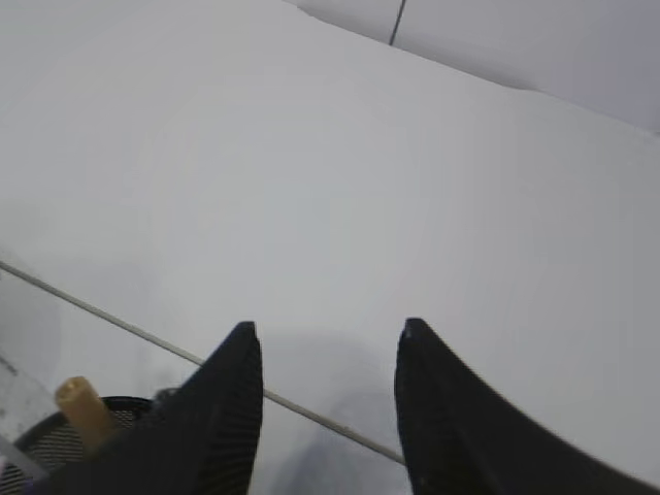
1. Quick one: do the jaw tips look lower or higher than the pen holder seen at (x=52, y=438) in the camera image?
higher
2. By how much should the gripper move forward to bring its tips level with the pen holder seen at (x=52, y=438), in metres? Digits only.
0.045
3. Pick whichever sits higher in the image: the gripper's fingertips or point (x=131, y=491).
the gripper's fingertips
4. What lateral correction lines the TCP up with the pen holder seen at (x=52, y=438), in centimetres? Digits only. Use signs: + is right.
-10.3
